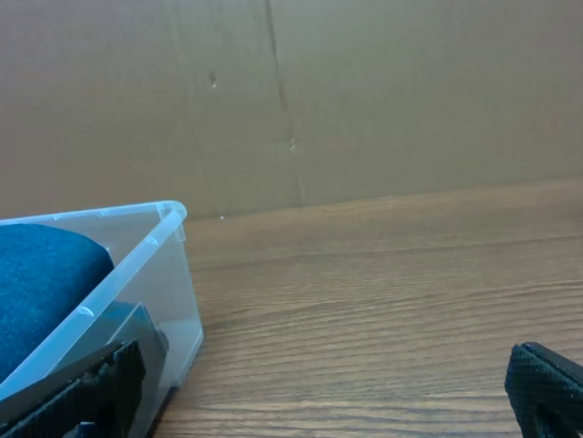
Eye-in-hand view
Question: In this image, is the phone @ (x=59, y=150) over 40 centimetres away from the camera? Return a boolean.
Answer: I don't see any phone in this image.

